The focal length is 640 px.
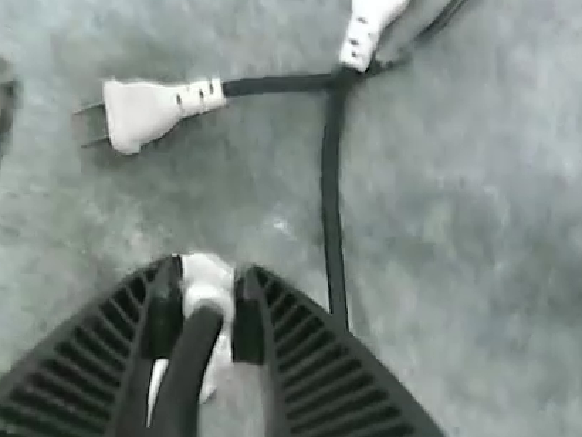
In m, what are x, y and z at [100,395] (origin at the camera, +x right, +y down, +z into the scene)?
(-0.027, 0.025, 0.093)

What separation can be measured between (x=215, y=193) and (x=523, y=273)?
0.10 m

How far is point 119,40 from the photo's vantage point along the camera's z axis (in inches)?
8.30

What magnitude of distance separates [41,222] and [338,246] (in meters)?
0.10

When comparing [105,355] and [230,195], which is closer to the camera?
[105,355]

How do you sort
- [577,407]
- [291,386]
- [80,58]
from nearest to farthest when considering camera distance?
[291,386], [577,407], [80,58]

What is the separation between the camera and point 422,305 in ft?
0.64

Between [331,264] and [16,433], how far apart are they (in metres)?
0.13

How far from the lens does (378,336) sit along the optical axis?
0.20 m

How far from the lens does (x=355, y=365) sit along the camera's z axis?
0.10 m

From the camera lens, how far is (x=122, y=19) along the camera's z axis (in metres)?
0.21

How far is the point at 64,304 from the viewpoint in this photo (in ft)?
0.68

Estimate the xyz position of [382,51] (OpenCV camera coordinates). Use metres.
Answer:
(0.029, -0.053, 0.202)

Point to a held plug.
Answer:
(206,294)

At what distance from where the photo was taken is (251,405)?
19.8cm

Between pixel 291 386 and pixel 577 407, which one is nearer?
pixel 291 386

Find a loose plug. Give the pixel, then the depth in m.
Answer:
(148,109), 0.198 m

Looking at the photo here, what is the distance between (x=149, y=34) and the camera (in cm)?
21.0

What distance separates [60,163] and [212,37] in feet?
0.22
